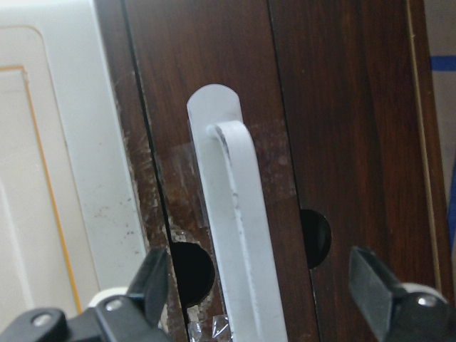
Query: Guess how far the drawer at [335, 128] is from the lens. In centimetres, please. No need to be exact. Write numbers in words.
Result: twenty-one centimetres
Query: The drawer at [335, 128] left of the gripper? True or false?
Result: false
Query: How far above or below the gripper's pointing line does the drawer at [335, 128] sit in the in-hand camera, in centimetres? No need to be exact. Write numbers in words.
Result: up: five centimetres
